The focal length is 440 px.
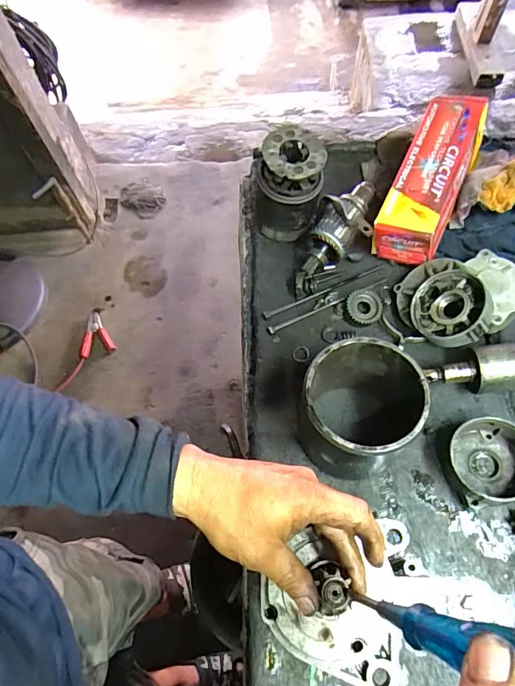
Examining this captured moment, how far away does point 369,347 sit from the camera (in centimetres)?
41.3

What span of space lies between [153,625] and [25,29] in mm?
2038

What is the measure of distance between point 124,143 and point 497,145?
1976mm

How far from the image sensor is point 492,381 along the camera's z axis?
17.65 inches

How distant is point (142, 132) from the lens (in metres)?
2.163

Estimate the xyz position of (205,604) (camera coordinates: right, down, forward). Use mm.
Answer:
(-129, 650, 1064)

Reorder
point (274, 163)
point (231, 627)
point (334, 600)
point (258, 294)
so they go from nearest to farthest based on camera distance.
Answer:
point (334, 600), point (274, 163), point (258, 294), point (231, 627)

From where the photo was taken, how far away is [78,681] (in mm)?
397

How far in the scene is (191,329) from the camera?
4.813ft

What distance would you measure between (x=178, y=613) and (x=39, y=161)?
1.312 m

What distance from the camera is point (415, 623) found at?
0.219m

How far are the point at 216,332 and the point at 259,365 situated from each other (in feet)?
3.072

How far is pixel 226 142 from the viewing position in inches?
84.63

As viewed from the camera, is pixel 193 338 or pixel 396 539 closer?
pixel 396 539

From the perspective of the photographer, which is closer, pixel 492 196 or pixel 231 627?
pixel 492 196

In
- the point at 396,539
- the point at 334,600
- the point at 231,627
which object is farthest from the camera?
the point at 231,627

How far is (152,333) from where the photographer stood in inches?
57.94

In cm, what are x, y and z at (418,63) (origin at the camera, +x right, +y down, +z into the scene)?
(83.2, -142.8, 233.2)

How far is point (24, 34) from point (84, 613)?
78.40 inches

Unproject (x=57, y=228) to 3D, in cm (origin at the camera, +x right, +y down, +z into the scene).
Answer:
(-71.2, -40.5, 161.1)

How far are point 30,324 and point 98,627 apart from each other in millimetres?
1154

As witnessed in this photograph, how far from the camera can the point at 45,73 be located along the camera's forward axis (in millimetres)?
1838

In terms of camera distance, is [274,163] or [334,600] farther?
[274,163]
